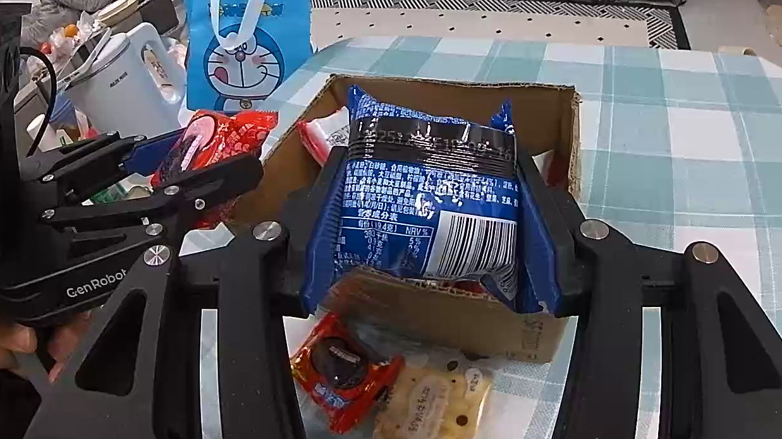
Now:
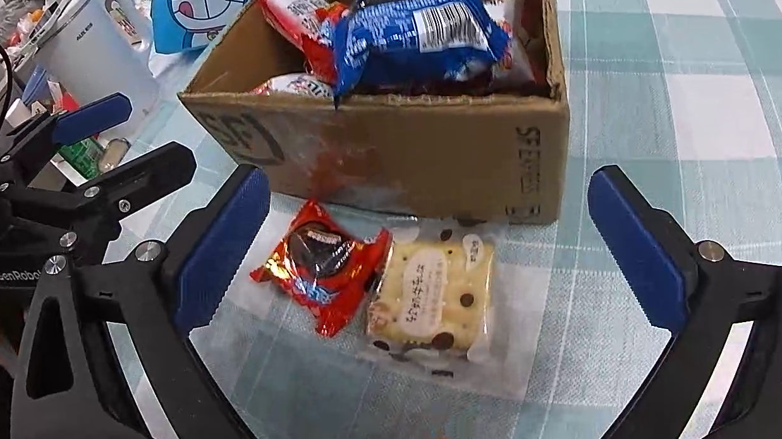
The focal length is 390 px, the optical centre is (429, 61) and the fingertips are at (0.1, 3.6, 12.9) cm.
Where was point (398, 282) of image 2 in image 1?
[405, 399]
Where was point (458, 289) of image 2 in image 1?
[455, 411]
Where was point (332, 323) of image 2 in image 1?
[343, 423]
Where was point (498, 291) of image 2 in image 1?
[489, 415]
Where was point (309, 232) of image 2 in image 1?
[331, 347]
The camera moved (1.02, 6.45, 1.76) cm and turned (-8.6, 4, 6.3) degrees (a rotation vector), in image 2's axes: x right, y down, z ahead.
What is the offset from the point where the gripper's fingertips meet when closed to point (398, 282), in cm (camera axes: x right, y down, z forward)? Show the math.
Match in image 1: (405, 399)
Lens distortion: too large to triangulate
Depth ≈ 18.8 cm
Right of the camera ≈ -1.7 cm
Down from the camera ≈ 12.1 cm
Offset = (right, down, depth) - fingertips = (-1.7, 12.1, 18.8) - (0.1, 3.6, 12.9) = (-1.8, 8.5, 5.9) cm
Is that point where the fingertips would close? no
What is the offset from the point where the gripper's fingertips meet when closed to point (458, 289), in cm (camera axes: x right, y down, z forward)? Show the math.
Match in image 1: (455, 411)
Lens distortion: too large to triangulate
Depth ≈ 17.7 cm
Right of the camera ≈ 1.5 cm
Down from the camera ≈ 11.9 cm
Offset = (right, down, depth) - fingertips = (1.5, 11.9, 17.7) - (0.1, 3.6, 12.9) = (1.4, 8.3, 4.8) cm
Is that point where the fingertips would close? no
